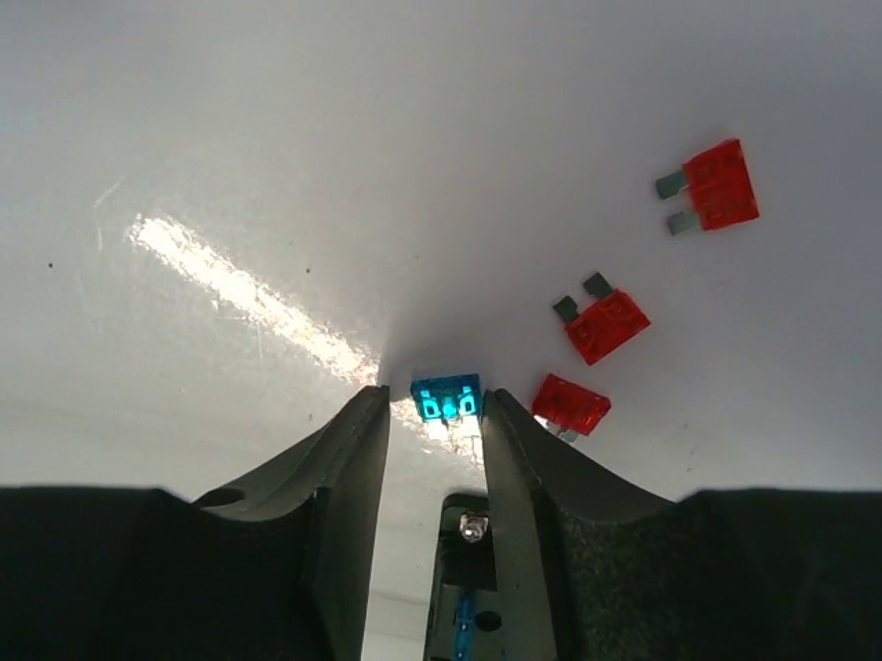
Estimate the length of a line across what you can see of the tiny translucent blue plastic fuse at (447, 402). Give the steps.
Physical span: about 1.2 cm
Edges: (444, 377), (449, 420)
Span in the image = sqrt((449 - 444)^2 + (420 - 377)^2) = 43 px
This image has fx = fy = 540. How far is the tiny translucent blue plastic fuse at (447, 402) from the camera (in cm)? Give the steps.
Distance = focal length * physical span / span in the image = 540 * 1.2 / 43 = 15.1 cm
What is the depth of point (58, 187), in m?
0.142
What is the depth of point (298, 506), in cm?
6.8
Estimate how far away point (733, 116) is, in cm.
12.0
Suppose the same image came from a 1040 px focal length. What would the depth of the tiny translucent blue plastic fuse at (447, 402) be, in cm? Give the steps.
Distance = focal length * physical span / span in the image = 1040 * 1.2 / 43 = 29.0 cm
